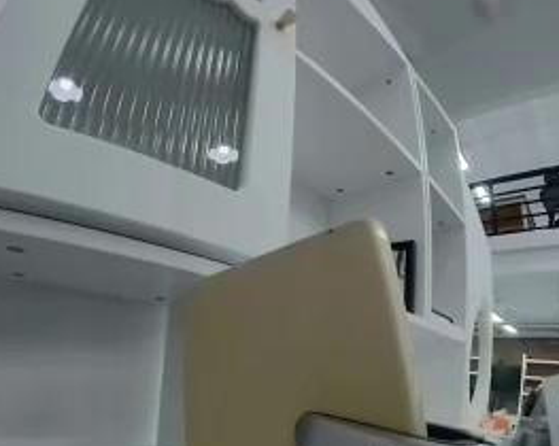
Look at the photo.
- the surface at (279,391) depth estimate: 18 centimetres
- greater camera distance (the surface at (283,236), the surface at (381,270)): the surface at (283,236)
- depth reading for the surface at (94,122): 23 centimetres
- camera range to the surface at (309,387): 17 centimetres
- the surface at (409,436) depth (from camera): 12 centimetres
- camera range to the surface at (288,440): 16 centimetres
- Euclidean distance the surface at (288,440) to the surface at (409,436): 8 centimetres
